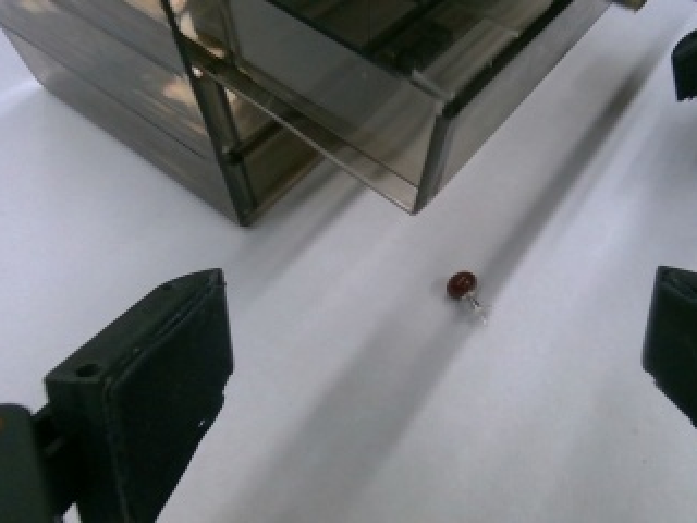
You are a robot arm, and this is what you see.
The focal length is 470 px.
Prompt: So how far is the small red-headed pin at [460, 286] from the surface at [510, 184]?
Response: about 6.3 centimetres

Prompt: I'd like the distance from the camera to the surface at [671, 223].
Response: about 18.8 centimetres

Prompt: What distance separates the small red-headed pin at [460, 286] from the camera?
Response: about 16.4 centimetres

